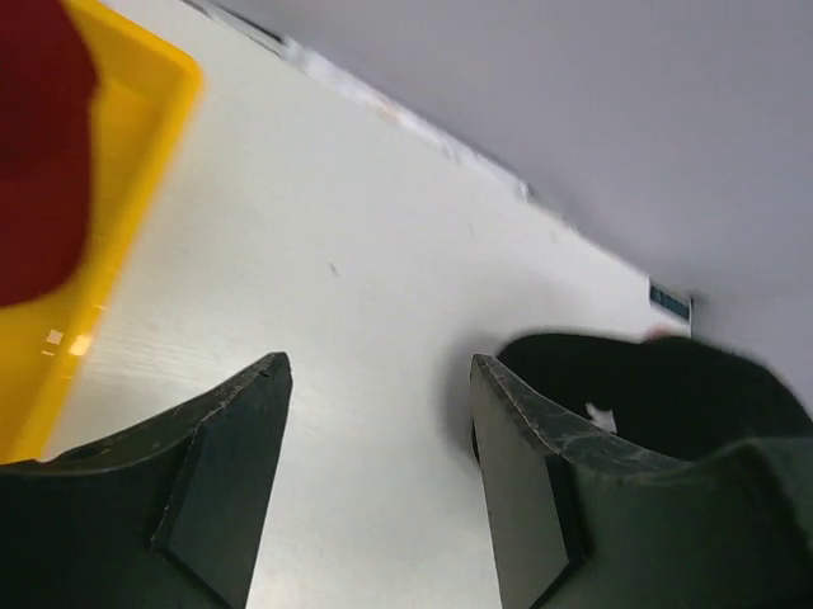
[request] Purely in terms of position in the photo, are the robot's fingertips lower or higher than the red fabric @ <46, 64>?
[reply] In the photo, the robot's fingertips appear lower than the red fabric @ <46, 64>.
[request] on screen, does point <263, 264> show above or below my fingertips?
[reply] In the photo, point <263, 264> is above the fingertips.
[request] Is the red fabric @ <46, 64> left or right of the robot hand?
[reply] Left, as far as I can tell.
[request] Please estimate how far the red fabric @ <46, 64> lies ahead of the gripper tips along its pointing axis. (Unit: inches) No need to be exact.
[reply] Approx. 9 inches.
